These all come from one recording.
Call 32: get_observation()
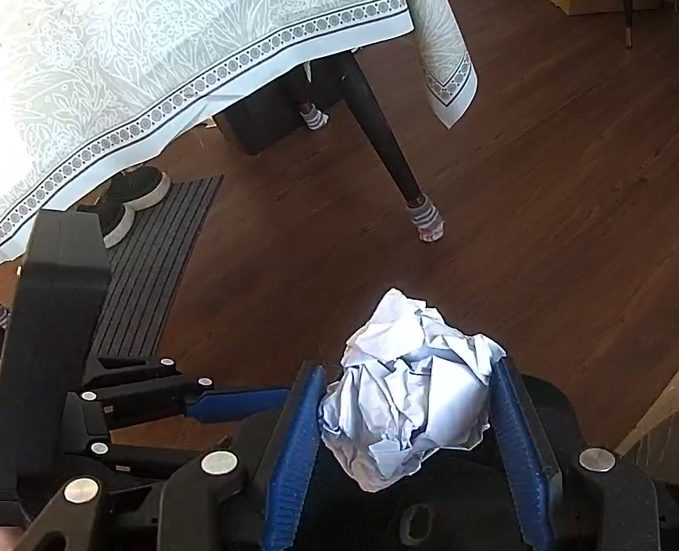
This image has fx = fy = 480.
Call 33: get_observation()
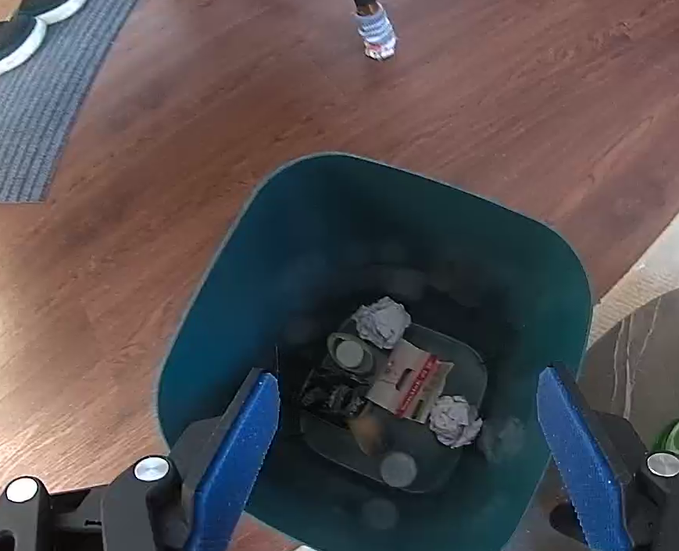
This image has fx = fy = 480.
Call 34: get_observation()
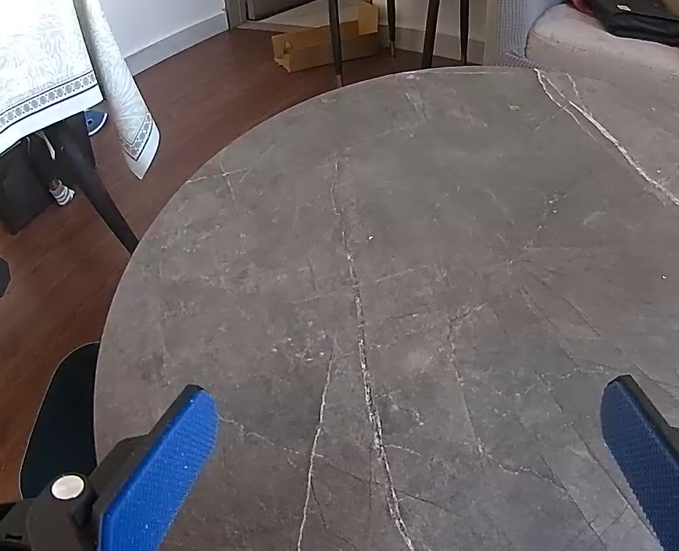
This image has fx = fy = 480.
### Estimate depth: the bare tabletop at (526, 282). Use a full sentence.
In this image, the depth of the bare tabletop at (526, 282) is roughly 8.1 inches.

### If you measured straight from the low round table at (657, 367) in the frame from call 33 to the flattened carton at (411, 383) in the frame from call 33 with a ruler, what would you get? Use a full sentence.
The direct distance between the low round table at (657, 367) in the frame from call 33 and the flattened carton at (411, 383) in the frame from call 33 works out to 9.9 inches.

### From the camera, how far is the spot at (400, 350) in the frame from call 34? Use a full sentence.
The camera is separated from the spot at (400, 350) in the frame from call 34 by 7.4 inches.

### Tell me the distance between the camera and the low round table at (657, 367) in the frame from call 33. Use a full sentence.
Relative to the camera, the low round table at (657, 367) in the frame from call 33 sits at a depth of 14.4 inches.

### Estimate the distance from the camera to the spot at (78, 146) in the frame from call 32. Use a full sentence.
The estimated depth of the spot at (78, 146) in the frame from call 32 from the camera is 17.6 inches.

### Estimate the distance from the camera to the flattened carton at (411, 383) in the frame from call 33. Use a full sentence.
Along the camera's viewing axis, the flattened carton at (411, 383) in the frame from call 33 is 19.5 inches out.

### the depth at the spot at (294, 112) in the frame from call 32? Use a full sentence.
In camera coordinates, the spot at (294, 112) in the frame from call 32 has a depth of 47.7 inches.

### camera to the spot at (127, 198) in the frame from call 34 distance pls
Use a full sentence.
The spot at (127, 198) in the frame from call 34 appears at a camera distance of 47.4 inches.

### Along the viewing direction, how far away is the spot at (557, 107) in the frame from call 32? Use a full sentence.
The z-distance from the camera to the spot at (557, 107) in the frame from call 32 is 39.9 inches.

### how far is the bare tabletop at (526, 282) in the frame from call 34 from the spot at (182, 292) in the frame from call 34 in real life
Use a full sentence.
The distance separating the spot at (182, 292) in the frame from call 34 and the bare tabletop at (526, 282) in the frame from call 34 is roughly 6.3 inches.

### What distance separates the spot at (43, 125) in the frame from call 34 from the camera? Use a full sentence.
The z-distance from the camera to the spot at (43, 125) in the frame from call 34 is 22.5 inches.

